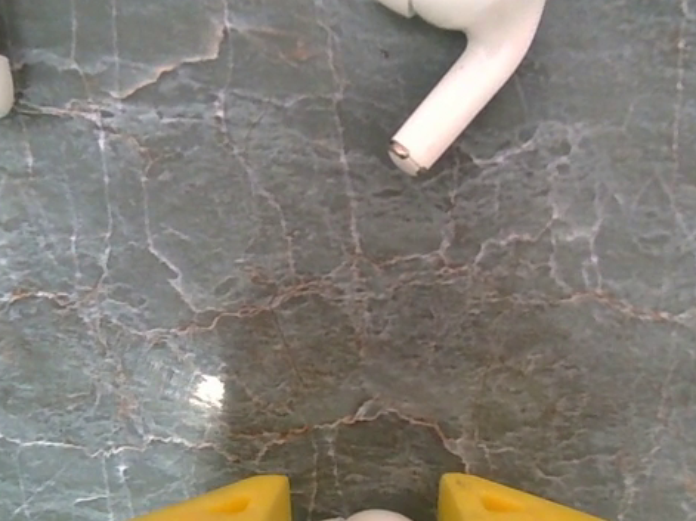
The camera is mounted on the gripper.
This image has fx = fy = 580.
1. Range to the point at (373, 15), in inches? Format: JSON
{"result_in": 3}
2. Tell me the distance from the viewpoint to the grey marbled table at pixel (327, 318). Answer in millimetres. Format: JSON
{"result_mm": 87}
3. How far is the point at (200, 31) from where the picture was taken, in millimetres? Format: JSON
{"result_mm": 81}
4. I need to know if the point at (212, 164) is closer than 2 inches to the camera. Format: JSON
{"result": false}
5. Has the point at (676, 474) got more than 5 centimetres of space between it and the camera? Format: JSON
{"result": true}
